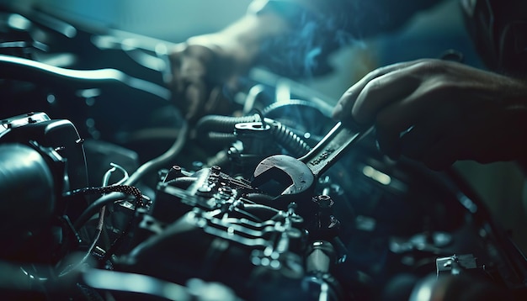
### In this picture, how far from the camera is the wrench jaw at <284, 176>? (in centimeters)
59

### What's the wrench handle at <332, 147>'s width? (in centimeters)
2

